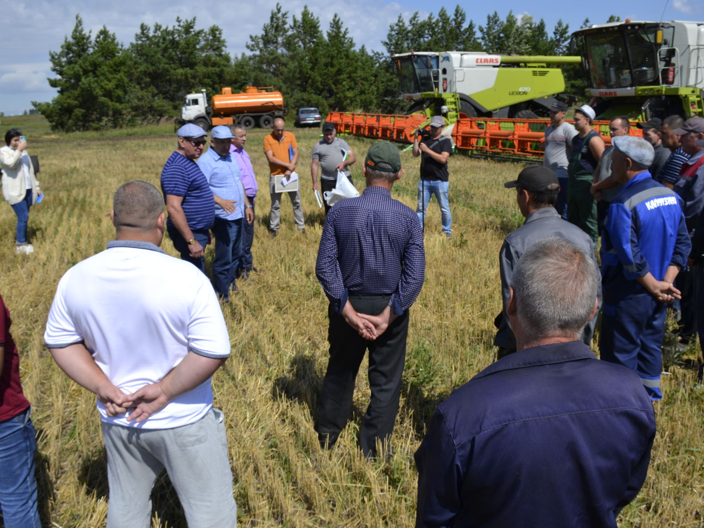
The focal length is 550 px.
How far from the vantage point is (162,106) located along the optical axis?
160ft

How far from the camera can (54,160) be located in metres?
20.5

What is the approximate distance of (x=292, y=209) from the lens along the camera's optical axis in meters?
9.91

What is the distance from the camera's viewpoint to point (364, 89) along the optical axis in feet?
165

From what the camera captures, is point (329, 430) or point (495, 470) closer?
point (495, 470)

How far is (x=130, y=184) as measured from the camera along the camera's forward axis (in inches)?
85.5

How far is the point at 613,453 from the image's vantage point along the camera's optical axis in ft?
4.33

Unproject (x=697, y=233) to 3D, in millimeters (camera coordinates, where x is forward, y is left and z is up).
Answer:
(3763, -2430, 213)

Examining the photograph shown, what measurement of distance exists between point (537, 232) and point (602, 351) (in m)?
1.43

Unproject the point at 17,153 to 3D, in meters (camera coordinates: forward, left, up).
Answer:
(7.30, 4.39, 1.45)

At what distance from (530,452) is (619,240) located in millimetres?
2324

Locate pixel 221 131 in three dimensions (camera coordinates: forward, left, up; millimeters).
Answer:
(5480, 1302, 1319)

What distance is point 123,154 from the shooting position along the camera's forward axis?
2203 cm

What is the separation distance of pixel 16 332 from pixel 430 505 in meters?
4.96

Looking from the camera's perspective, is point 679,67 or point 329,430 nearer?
point 329,430

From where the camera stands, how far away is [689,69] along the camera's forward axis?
1356 centimetres

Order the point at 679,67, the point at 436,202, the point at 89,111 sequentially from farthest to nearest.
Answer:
the point at 89,111 > the point at 679,67 > the point at 436,202

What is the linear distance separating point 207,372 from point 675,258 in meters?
3.02

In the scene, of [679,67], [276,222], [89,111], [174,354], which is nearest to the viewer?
[174,354]

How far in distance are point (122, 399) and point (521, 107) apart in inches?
919

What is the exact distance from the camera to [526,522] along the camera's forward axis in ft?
4.30

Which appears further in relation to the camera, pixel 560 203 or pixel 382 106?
pixel 382 106

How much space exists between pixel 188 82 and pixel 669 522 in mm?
54463
